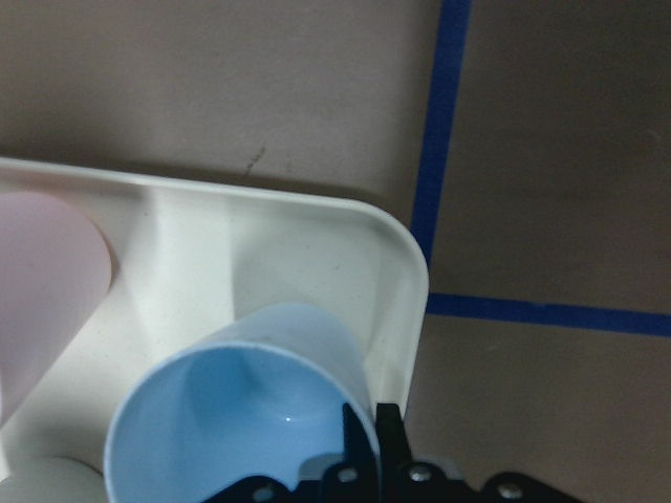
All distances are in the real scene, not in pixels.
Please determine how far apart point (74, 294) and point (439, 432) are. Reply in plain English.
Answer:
Best guess: 167 millimeters.
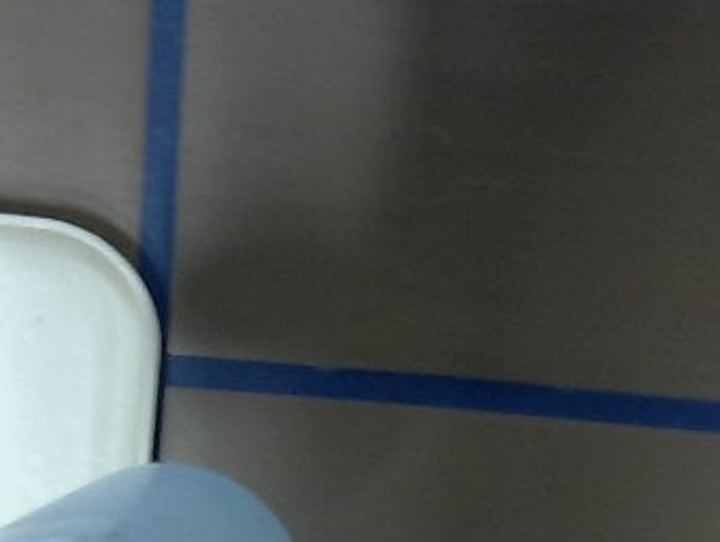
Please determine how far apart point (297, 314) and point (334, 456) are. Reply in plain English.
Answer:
Best guess: 46 millimeters.
